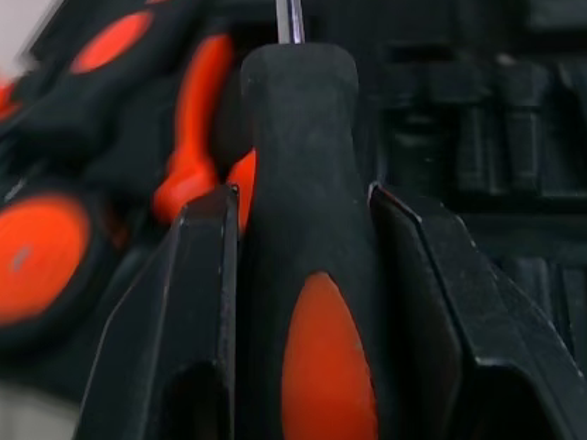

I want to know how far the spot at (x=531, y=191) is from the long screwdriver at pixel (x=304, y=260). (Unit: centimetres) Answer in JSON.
{"value_cm": 11.9}
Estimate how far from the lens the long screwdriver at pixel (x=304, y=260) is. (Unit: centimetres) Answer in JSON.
{"value_cm": 7.6}
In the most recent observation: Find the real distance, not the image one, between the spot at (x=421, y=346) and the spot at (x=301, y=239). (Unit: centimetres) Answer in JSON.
{"value_cm": 2.1}
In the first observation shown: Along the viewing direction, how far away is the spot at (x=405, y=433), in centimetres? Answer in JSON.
{"value_cm": 6.8}
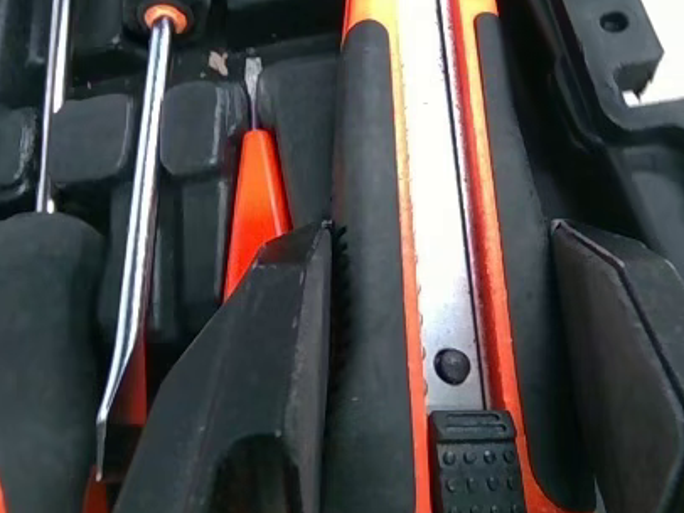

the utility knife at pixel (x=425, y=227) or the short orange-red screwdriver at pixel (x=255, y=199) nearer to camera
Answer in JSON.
{"value": "utility knife"}
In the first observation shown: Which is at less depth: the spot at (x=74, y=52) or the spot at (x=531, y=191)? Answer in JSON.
{"value": "spot at (x=531, y=191)"}
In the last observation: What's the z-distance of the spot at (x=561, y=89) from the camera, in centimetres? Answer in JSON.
{"value_cm": 11.3}
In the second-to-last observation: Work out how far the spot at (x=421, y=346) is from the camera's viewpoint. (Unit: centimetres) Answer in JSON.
{"value_cm": 6.7}
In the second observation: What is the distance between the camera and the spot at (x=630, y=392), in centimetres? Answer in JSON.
{"value_cm": 6.4}
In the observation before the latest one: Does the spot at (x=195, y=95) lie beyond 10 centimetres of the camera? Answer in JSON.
{"value": true}
